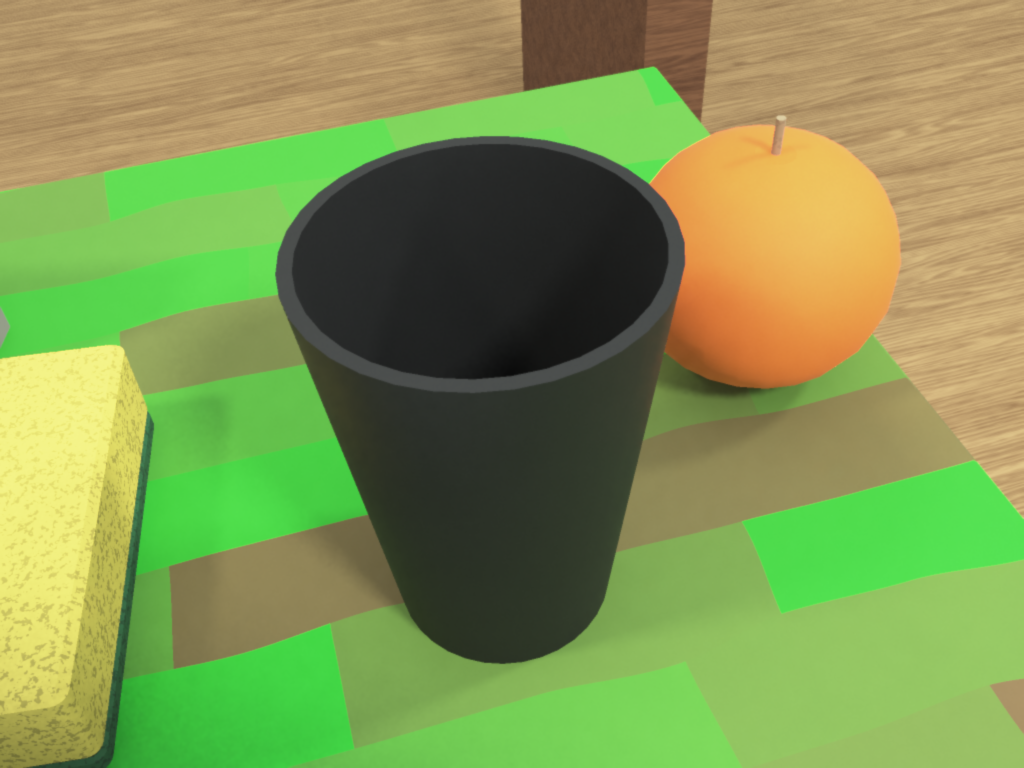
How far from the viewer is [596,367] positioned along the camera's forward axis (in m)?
0.172

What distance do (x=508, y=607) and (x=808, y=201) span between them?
124mm

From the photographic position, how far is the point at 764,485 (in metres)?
0.282

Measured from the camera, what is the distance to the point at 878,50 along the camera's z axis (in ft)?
6.127

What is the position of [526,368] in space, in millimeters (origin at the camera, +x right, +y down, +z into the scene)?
(3, -4, 253)

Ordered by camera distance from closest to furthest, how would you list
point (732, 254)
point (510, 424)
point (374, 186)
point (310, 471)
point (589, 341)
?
point (510, 424)
point (374, 186)
point (589, 341)
point (732, 254)
point (310, 471)

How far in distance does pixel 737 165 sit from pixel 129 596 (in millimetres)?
186

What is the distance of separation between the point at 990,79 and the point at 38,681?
1898 mm

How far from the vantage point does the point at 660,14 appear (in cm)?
117.9

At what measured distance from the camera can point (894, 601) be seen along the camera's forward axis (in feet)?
0.839

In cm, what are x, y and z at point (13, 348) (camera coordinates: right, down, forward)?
(-15.6, -1.1, 33.2)

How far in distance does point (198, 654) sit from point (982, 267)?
1.405 meters

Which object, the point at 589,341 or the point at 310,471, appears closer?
the point at 589,341

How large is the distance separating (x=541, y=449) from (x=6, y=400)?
16.0 centimetres

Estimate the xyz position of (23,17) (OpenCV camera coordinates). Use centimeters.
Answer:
(-96.0, -72.0, 208.9)

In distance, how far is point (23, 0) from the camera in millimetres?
2143

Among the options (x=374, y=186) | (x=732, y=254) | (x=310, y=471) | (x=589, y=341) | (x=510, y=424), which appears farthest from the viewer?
(x=310, y=471)

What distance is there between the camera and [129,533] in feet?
0.879

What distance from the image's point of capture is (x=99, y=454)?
25.7cm

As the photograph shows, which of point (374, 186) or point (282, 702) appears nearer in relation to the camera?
point (374, 186)

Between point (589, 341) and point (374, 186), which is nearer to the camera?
point (374, 186)

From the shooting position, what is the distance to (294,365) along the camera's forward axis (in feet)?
1.057

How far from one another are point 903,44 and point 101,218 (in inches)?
70.93
